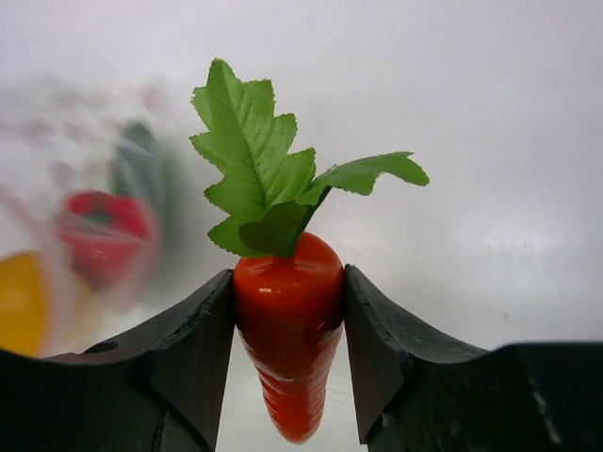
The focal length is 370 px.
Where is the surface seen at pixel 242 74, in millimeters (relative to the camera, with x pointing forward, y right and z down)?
(389, -64, -161)

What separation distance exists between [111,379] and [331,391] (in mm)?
291

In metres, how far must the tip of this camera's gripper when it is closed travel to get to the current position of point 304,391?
0.053

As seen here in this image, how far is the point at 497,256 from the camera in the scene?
28.7 cm

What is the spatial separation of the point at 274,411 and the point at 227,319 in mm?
83

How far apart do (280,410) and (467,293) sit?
0.603 ft

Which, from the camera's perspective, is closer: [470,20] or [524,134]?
[524,134]

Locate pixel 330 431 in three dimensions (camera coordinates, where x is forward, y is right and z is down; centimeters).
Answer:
(31.0, 2.2, 17.0)

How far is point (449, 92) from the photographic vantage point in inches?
12.46

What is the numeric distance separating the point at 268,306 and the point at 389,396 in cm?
6.1

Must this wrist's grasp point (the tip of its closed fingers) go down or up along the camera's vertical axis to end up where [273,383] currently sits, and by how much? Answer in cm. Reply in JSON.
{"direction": "down", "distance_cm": 4.6}

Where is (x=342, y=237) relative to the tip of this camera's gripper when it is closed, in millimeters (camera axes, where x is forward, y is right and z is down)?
(181, 40, -11)

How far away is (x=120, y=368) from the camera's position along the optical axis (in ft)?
0.179

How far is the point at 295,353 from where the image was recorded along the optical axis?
0.448 ft

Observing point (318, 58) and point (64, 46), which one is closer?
point (318, 58)

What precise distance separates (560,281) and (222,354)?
0.263 m

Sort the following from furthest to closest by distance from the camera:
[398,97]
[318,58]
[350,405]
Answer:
[318,58] > [398,97] > [350,405]

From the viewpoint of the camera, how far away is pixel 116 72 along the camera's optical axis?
451mm

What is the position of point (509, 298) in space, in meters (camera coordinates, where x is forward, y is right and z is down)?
(0.280, 0.156, 0.053)

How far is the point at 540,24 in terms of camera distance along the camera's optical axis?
300mm

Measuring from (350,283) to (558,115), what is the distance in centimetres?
26.7

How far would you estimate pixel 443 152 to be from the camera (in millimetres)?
311

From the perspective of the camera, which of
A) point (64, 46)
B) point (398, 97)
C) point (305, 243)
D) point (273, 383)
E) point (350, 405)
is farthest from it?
point (64, 46)

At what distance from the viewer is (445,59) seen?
32.2 centimetres

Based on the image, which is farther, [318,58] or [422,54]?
[318,58]

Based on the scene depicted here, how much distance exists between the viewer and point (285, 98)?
369mm

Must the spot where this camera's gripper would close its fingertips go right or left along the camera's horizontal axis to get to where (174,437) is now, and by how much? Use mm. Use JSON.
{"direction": "left", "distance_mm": 21}
